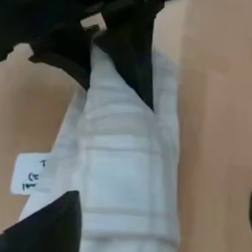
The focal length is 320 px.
<question>Can the hand, opened 0.045 m, get around the small white tag at [34, 172]?
(1) Yes (2) No</question>
<answer>(1) Yes</answer>
<question>Guess the length of the small white tag at [34, 172].
(1) 0.035 m (2) 0.075 m</question>
<answer>(1) 0.035 m</answer>
